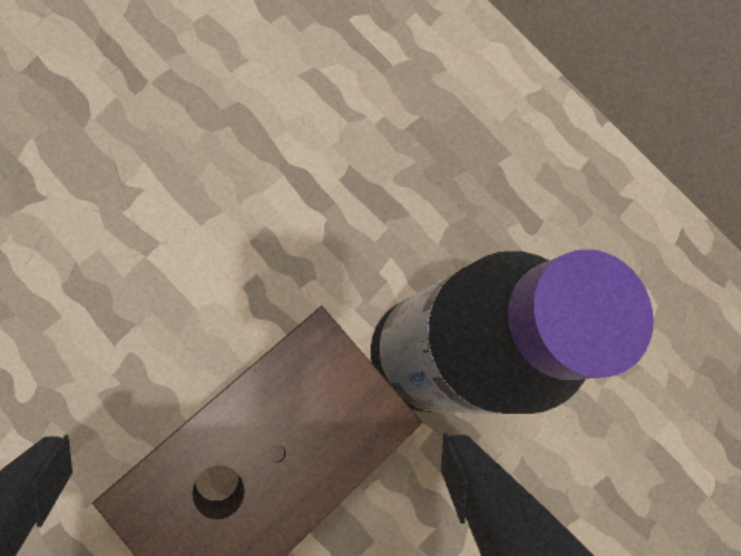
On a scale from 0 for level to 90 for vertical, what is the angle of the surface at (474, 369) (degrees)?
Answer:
66
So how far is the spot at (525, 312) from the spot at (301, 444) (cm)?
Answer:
9
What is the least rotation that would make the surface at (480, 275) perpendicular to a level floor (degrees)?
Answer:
24
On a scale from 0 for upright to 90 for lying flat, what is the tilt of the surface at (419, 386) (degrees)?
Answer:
0
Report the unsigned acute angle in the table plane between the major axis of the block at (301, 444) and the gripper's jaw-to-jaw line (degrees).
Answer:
41
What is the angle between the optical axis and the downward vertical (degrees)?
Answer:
18
